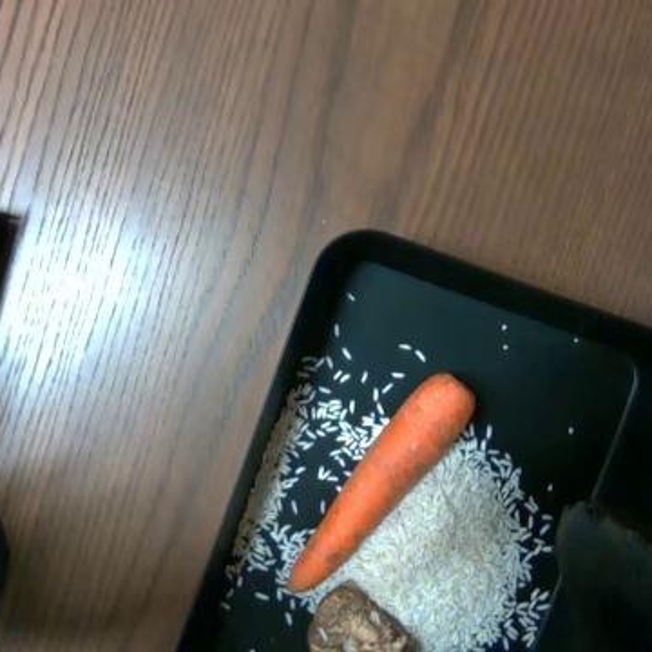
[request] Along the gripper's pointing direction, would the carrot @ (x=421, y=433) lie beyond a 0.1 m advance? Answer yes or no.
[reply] yes
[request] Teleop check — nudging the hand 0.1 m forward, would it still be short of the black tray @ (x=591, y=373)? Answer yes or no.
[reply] yes
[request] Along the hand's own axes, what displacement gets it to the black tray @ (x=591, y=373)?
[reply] right 0.157 m; down 0.080 m; forward 0.187 m
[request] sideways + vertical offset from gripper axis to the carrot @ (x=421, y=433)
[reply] right 0.065 m; down 0.095 m
